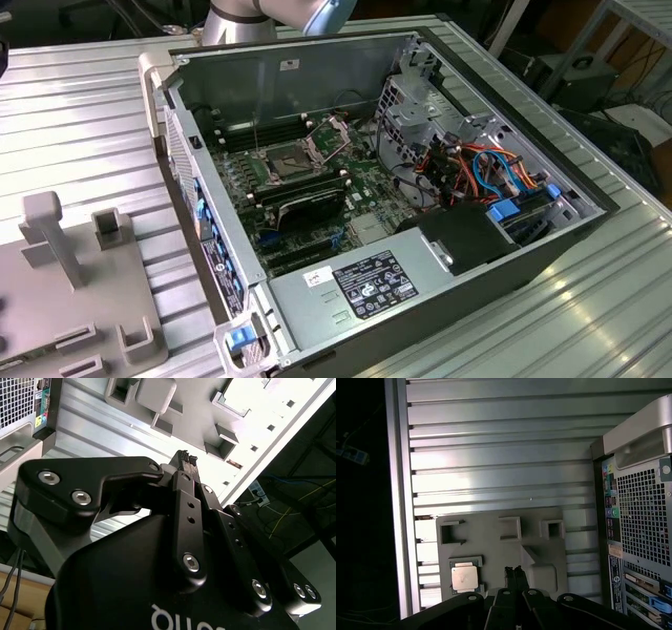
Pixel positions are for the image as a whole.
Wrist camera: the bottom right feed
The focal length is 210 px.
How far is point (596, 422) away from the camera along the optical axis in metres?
0.367

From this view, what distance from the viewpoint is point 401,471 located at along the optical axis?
1.192 ft

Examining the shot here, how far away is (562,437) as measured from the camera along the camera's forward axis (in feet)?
1.200

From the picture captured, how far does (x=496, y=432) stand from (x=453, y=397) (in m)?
0.097

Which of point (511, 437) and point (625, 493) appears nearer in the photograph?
point (625, 493)

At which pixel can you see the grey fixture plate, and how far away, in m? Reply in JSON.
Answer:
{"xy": [493, 546], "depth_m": 0.356}

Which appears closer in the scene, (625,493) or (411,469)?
(625,493)

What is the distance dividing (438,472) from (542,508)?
0.192 meters

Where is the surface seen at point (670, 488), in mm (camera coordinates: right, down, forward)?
(176, -21, 216)

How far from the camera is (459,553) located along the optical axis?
35.5cm

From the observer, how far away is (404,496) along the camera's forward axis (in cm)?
36.3

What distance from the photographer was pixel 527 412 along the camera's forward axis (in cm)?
36.5

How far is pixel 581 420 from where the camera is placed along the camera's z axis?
0.366 metres

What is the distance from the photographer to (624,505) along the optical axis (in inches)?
11.90

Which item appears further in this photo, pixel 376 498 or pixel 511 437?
pixel 376 498

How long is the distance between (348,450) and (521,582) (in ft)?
4.604

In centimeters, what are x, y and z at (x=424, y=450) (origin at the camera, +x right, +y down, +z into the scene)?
(-13.6, -10.1, 36.2)

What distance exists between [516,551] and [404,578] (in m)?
0.200

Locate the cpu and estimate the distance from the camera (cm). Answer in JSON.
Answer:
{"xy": [464, 577], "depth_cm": 34.0}
